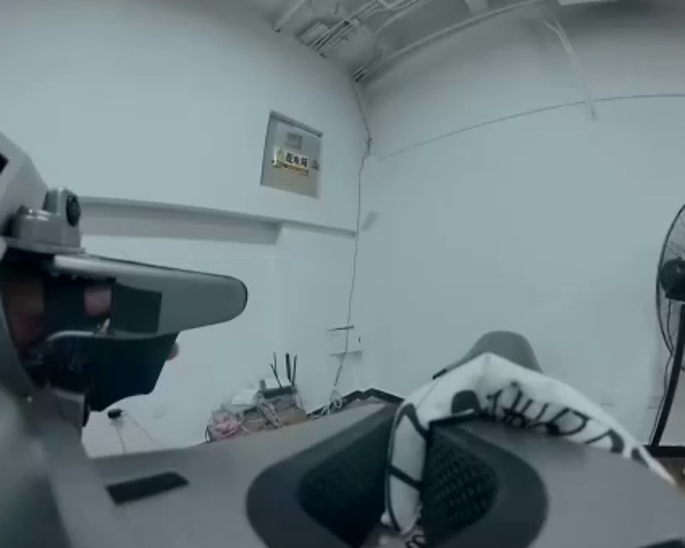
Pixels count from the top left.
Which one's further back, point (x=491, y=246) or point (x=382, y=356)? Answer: Point (x=382, y=356).
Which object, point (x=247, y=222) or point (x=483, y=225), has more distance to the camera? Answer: Point (x=247, y=222).
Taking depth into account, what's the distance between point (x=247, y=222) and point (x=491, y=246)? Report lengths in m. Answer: 1.68 m.
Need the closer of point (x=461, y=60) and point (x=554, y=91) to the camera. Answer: Point (x=554, y=91).
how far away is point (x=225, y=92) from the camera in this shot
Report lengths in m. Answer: 1.46 m.
